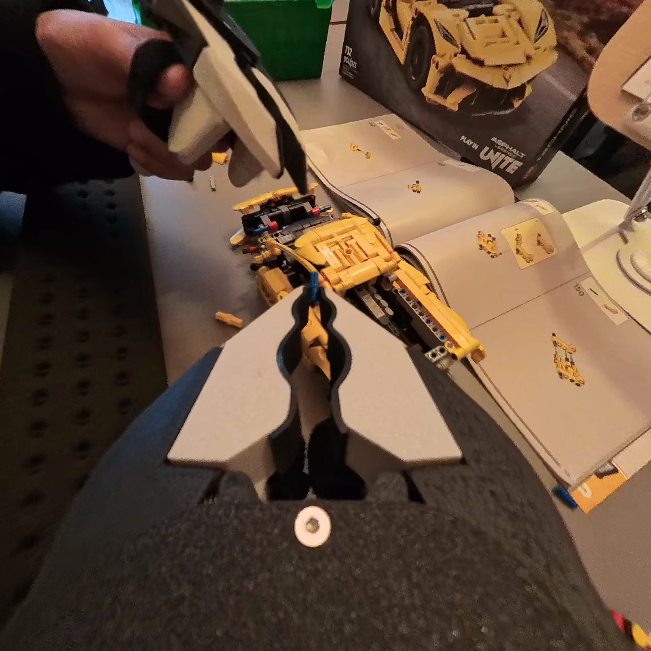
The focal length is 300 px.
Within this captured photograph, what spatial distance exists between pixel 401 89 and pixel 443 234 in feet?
1.041

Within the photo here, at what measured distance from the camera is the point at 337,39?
0.632 metres

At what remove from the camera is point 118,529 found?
0.052m

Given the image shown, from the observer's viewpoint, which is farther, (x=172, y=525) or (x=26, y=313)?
(x=26, y=313)

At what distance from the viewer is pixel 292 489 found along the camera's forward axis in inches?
7.94

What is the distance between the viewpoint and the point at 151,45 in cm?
15.4

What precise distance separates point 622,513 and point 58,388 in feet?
1.317

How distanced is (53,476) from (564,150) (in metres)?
2.299

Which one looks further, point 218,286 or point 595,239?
point 595,239

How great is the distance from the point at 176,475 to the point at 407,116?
0.572 m

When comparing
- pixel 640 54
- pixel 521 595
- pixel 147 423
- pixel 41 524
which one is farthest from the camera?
pixel 640 54

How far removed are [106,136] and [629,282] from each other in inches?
20.37

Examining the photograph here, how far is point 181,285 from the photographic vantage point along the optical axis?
281 mm

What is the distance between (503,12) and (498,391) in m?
0.410

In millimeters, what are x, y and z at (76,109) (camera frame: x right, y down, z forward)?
(-178, -155, 206)

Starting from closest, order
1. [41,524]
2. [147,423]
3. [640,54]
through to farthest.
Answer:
[147,423], [41,524], [640,54]

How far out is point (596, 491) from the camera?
0.222 meters

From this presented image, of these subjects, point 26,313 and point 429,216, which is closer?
point 26,313

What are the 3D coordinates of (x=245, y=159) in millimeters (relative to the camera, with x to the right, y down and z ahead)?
(-55, -114, 201)

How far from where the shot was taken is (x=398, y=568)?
0.150 feet

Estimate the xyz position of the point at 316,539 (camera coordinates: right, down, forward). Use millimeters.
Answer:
(-2, 37, 53)

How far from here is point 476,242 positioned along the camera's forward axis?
29.3cm

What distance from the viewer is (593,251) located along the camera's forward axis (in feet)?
1.161
